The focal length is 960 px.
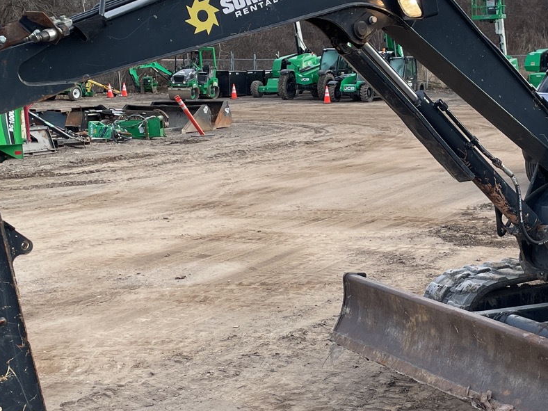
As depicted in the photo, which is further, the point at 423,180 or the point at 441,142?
the point at 423,180

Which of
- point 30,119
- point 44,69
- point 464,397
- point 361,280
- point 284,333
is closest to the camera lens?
point 44,69

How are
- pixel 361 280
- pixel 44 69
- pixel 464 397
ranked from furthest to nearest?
pixel 361 280
pixel 464 397
pixel 44 69

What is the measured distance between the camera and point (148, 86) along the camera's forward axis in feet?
128

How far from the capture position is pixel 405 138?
21143 mm

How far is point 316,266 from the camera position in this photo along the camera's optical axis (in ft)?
31.2

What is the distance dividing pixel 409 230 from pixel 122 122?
12.4m

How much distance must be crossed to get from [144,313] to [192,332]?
0.76 metres

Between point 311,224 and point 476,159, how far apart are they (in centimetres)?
677

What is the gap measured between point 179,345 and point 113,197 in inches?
293

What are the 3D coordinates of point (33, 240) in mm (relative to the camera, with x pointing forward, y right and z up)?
(11307, -2663, -387)

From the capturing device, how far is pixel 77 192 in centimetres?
1489

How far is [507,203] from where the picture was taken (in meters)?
5.24

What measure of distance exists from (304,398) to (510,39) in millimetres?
54333

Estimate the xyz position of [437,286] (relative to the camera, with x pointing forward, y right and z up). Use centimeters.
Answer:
(633, 109, -54)

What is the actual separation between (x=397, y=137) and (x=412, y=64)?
606 cm

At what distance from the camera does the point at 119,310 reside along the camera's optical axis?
8.23 metres

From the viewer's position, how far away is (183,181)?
1585cm

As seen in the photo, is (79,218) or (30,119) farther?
(30,119)

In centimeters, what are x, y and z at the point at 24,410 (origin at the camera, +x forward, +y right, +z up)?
(375, -91, -76)

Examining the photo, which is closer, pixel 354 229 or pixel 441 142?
pixel 441 142

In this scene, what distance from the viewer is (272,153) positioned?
1934cm

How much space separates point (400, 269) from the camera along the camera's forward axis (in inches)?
358
